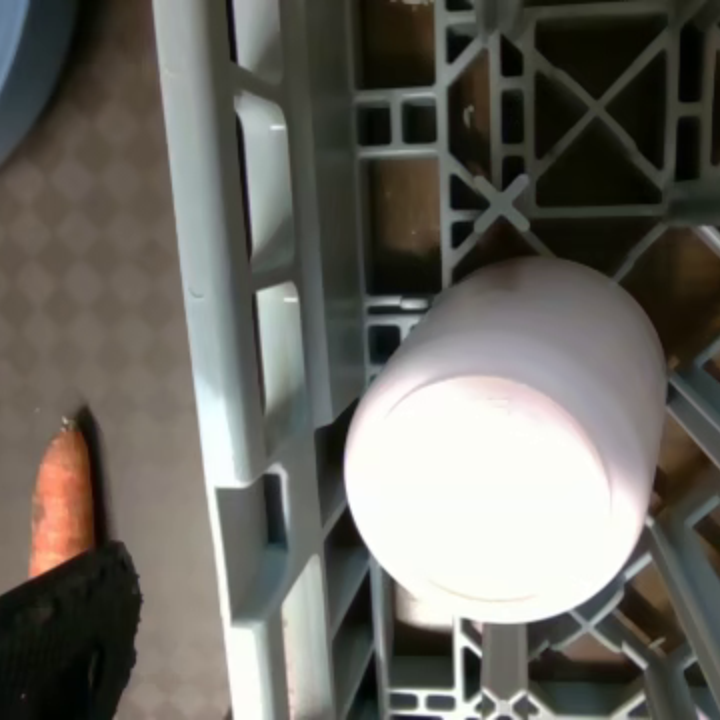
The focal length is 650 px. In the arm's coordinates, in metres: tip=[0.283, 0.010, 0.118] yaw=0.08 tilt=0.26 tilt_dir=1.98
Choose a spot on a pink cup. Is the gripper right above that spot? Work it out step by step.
Pink cup: at (503, 433)
Where the gripper would land: (449, 527)
Error right in the picture ~ 0.009 m
Error up in the picture ~ 0.019 m
Picture right, in the arm's axes = (cos(yaw), sin(yaw)) = (cos(0.08), sin(0.08)) = (0.997, 0.080)
Picture up, in the arm's axes = (-sin(yaw), cos(yaw)) = (-0.080, 0.997)
Move = error right * picture right + error up * picture up = 0.009 * (0.997, 0.080) + 0.019 * (-0.080, 0.997) = (0.007, 0.020) m
Target = tip + move = (0.283, 0.010) + (0.007, 0.020) = (0.290, 0.030) m
Distance to move = sqrt(0.007**2 + 0.020**2) = 0.021 m
Lined up (within 0.02 m)? 0.021 >= 0.02, so no
